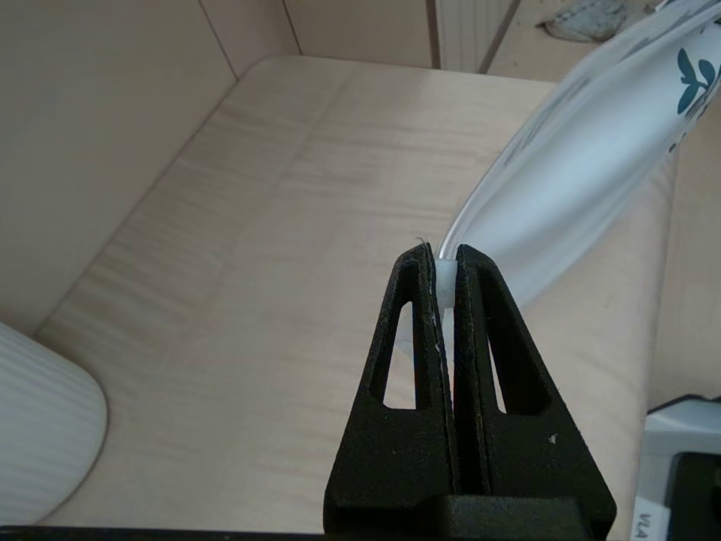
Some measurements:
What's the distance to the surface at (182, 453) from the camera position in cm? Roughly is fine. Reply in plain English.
Looking through the camera, the surface at (182, 453) is about 26 cm away.

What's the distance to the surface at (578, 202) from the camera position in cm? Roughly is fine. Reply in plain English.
The distance between the lens and the surface at (578, 202) is 17 cm.

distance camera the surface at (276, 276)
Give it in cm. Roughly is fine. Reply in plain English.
In camera coordinates, the surface at (276, 276) has a depth of 31 cm.

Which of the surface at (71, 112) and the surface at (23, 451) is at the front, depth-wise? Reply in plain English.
In this photo, of the surface at (71, 112) and the surface at (23, 451), the one closer to the camera is the surface at (23, 451).

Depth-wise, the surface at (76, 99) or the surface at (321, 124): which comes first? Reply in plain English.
Looking at the surface at (76, 99) and the surface at (321, 124), what sits nearer the lens is the surface at (76, 99).

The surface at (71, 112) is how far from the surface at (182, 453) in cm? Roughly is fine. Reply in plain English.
The distance of the surface at (182, 453) from the surface at (71, 112) is about 21 cm.

